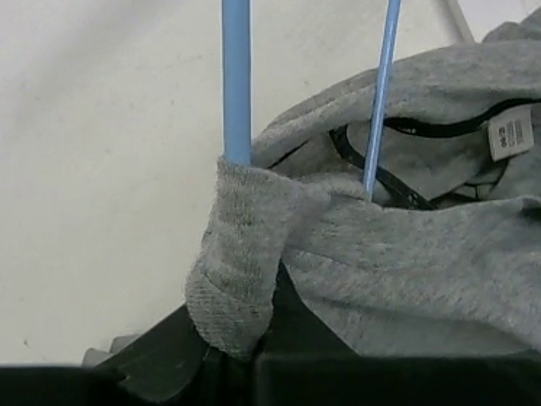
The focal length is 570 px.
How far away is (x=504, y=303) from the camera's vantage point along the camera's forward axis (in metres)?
0.174

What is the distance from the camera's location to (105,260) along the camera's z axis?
0.339m

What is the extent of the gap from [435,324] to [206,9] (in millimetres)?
243

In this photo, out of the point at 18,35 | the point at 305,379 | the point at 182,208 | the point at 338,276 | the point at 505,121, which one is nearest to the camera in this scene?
the point at 305,379

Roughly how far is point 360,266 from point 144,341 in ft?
0.273

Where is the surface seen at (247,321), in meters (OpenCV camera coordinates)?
(-0.004, 0.020, 0.096)

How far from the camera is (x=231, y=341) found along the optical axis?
0.292 feet

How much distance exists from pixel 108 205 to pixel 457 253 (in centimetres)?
23.0

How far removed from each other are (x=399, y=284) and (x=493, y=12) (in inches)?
7.27

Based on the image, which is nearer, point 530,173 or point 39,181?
point 530,173

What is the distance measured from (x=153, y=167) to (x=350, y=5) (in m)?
0.147

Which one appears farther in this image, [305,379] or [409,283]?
[409,283]

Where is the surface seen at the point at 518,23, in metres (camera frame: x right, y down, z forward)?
(0.118, -0.085, 0.268)

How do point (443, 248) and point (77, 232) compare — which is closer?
point (443, 248)

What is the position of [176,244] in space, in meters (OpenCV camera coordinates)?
(-0.055, 0.024, 0.330)

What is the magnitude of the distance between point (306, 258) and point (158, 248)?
0.196 meters

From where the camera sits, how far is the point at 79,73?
0.353 metres

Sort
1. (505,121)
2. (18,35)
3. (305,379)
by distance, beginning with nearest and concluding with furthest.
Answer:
(305,379), (505,121), (18,35)

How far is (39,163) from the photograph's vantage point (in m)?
0.354

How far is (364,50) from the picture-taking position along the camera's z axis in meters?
0.313

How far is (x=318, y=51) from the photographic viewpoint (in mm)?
319

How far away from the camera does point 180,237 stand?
12.98 inches

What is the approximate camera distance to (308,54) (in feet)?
1.050
